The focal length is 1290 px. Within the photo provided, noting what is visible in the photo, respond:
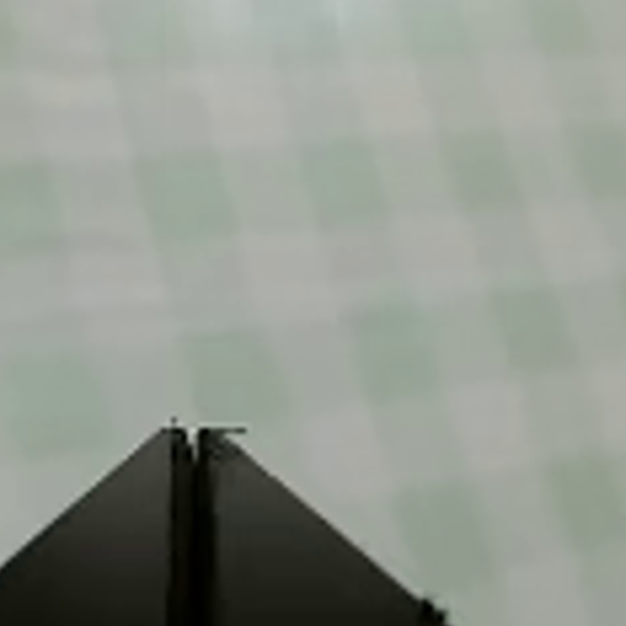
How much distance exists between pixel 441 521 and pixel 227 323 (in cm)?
12.1

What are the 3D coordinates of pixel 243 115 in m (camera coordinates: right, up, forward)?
(-0.030, 0.087, 0.560)

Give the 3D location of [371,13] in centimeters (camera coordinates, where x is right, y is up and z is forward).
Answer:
(2.8, 14.3, 61.3)

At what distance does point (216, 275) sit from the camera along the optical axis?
0.528 metres

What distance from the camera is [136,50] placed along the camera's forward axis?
1.791 feet

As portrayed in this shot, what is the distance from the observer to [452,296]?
580mm

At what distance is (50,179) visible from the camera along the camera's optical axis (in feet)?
1.666

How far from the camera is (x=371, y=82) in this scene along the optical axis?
23.57 inches

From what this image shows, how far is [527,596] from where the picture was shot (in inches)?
21.54

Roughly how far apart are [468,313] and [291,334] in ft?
0.297

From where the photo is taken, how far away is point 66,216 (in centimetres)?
50.6

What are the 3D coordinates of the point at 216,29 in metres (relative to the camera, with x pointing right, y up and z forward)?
(-0.043, 0.127, 0.569)

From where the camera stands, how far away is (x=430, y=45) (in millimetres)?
623

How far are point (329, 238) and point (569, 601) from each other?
0.605ft

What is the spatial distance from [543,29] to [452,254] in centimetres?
14.9

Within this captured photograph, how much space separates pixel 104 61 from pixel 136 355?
13.0cm

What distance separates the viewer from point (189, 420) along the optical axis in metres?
0.503

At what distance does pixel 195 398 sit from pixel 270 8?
0.634 ft
